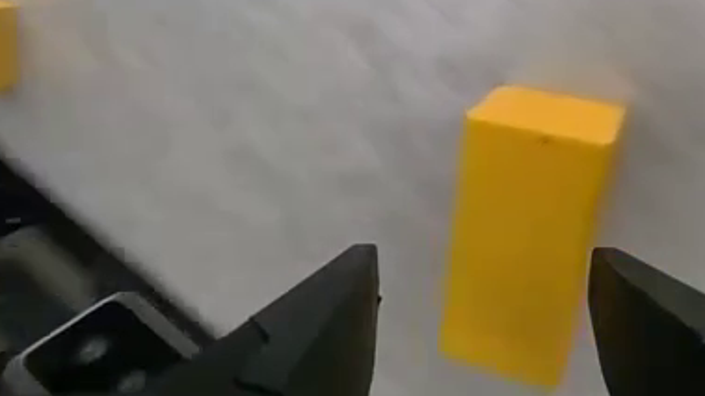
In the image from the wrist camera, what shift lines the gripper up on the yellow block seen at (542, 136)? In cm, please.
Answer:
I'd say 1cm to the right and 2cm up.
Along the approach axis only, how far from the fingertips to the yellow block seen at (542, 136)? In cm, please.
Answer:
Roughly 1cm ahead of the tips.
